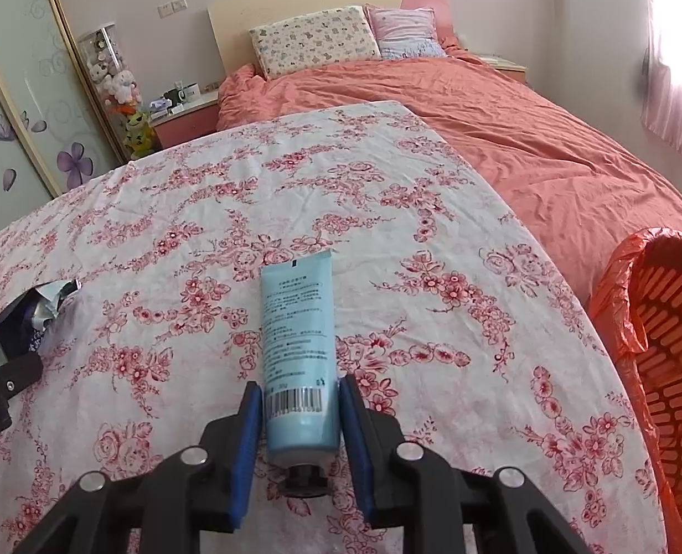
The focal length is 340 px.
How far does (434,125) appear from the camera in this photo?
965 millimetres

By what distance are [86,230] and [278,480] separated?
279 millimetres

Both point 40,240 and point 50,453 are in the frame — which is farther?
point 40,240

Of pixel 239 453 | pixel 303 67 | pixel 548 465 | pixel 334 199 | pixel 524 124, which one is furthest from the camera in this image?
pixel 303 67

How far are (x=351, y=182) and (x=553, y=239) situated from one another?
0.483 metres

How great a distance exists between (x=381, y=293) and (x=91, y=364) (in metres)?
0.158

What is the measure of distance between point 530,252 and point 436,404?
0.107 metres

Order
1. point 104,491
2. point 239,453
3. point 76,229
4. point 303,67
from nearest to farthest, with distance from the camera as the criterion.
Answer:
point 104,491 → point 239,453 → point 76,229 → point 303,67

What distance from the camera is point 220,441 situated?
7.8 cm

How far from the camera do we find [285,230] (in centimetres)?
20.0

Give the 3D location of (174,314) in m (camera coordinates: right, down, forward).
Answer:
(-0.087, 0.018, 0.163)

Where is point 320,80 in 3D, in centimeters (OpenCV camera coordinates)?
(-6.9, -93.1, 141.6)

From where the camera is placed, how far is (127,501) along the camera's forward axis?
0.053 meters

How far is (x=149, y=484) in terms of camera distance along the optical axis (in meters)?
0.054

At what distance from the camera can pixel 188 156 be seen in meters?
0.310

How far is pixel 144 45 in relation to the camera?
1.476 meters

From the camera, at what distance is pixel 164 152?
0.342 meters

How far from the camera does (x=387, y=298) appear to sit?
6.17 inches

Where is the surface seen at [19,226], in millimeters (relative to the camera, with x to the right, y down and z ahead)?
(-449, -90, 317)

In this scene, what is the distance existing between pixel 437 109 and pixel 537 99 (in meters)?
0.587

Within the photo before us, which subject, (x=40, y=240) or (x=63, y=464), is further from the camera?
(x=40, y=240)

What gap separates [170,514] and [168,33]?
2332mm
